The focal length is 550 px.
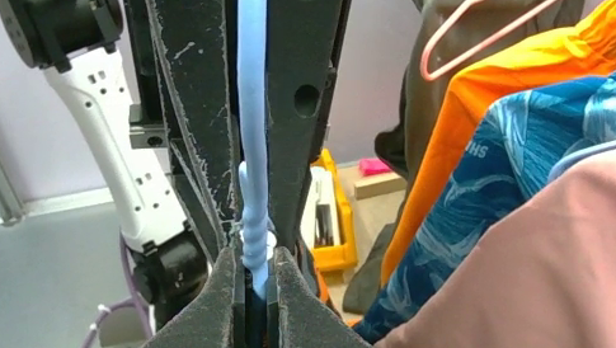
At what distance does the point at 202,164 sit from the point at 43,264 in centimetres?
68.0

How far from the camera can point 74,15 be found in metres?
0.464

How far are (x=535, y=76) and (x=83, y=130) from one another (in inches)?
14.89

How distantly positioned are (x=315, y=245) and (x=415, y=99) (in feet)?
1.010

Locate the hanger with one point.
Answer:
(254, 40)

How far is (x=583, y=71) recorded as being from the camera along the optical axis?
328mm

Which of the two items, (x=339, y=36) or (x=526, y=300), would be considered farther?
(x=526, y=300)

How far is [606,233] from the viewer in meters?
0.253

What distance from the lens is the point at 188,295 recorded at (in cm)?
56.4

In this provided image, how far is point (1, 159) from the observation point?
79.9 cm

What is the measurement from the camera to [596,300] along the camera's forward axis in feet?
0.878

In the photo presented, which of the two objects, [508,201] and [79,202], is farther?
[79,202]

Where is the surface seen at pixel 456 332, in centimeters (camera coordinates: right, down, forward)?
(9.4, 10.1, 35.5)

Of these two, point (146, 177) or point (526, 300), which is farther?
point (146, 177)

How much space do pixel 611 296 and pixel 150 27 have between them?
23.7 cm

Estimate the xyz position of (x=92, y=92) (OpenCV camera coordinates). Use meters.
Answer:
(-0.194, -0.074, 0.485)

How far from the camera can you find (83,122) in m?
0.494

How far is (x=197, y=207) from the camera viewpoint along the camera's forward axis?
0.661 feet
